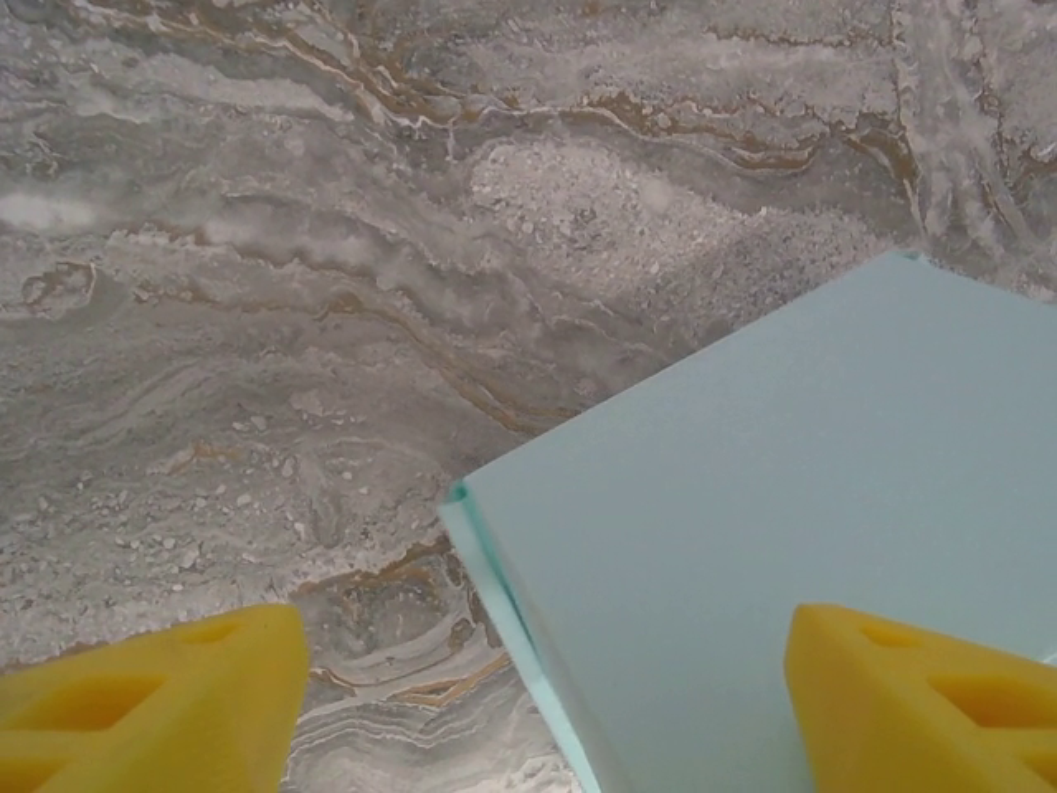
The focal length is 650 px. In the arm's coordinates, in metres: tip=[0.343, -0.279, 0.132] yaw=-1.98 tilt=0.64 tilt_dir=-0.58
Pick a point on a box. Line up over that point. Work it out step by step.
Box: pixel (793, 529)
Spot straight below the gripper: (501, 574)
Gap right in the image ≈ 0.055 m
Gap up in the image ≈ 0.015 m
Image right, in the arm's axes = (cos(yaw), sin(yaw)) = (cos(-1.98), sin(-1.98)) = (-0.398, -0.917)
Image up, in the arm's axes = (-sin(yaw), cos(yaw)) = (0.917, -0.398)
Move = gap right × image right + gap up × image up = 0.055 × (-0.398, -0.917) + 0.015 × (0.917, -0.398) = (-0.008, -0.056) m
Target = tip + move = (0.343, -0.279) + (-0.008, -0.056) = (0.335, -0.335) m
Length of the move = √((-0.008)² + (-0.056)²) = 0.057 m
Already lined up (within 0.02 m)? 0.057 ≥ 0.02, so no
